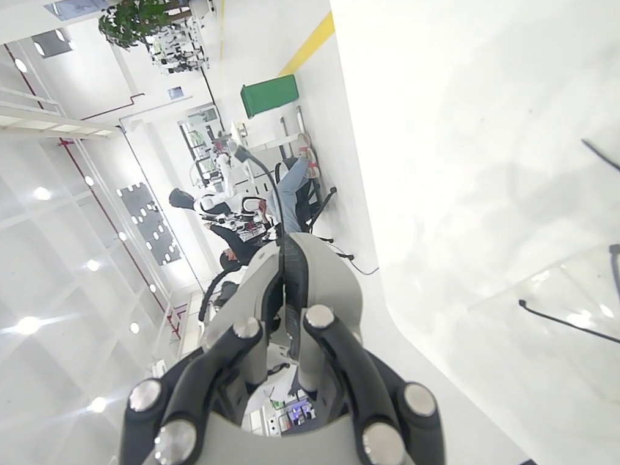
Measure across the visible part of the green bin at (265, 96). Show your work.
Real size ≈ 48.0 cm
Opposite edges: (243, 103), (297, 89)
Apparent size = √((297 − 243)² + (103 − 89)²) = 56 px
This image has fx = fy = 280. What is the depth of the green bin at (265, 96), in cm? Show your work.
Depth = focal length × real size / apparent size = 280 × 48.0 / 56 = 240.0 cm
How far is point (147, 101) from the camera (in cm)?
589.9
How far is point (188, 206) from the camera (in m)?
2.790
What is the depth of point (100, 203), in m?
6.106
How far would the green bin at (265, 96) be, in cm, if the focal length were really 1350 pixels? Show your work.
Depth = focal length × real size / apparent size = 1350 × 48.0 / 56 = 1157.1 cm
